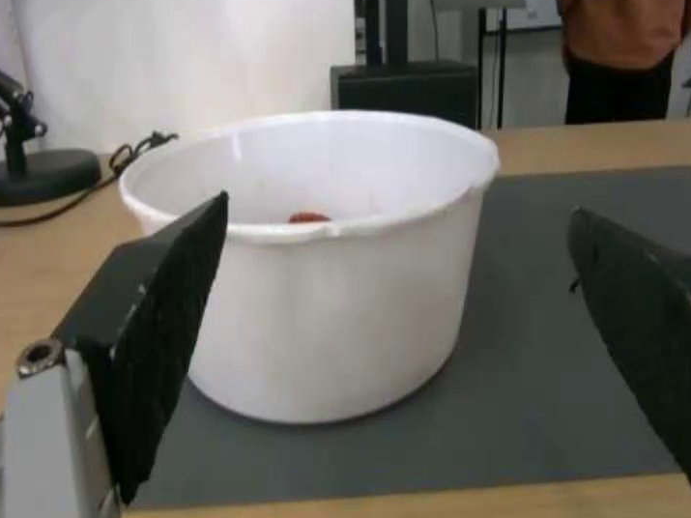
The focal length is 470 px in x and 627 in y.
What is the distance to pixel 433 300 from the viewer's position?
0.24m

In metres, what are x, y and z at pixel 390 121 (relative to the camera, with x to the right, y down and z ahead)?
(0.037, -0.085, 0.379)

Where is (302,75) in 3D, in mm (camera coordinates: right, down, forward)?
(-72, -230, 777)

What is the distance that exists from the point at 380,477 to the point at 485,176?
126 mm

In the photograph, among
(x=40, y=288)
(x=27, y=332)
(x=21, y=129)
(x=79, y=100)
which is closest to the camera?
(x=27, y=332)

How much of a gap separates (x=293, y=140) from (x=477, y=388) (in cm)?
21.8

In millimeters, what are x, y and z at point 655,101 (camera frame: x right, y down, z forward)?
(1021, -387, 1488)

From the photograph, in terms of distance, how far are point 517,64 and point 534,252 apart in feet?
9.29

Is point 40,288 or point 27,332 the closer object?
point 27,332

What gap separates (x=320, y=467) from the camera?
0.24m

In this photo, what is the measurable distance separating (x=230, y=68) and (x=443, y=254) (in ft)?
2.06

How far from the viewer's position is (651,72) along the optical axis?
4.756 ft

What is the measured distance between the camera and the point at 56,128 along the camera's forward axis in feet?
2.56

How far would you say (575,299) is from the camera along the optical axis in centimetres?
34.1

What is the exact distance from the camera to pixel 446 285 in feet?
0.82

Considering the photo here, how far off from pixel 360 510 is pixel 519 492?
74 millimetres

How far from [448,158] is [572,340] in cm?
12.4

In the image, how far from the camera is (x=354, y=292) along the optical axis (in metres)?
0.22

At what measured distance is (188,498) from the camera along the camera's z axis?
0.752 ft

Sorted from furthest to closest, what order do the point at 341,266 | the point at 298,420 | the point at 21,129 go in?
the point at 21,129
the point at 298,420
the point at 341,266

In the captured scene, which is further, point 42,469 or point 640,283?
point 640,283

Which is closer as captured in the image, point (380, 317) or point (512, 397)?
point (380, 317)

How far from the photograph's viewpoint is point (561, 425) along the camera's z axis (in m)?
0.25
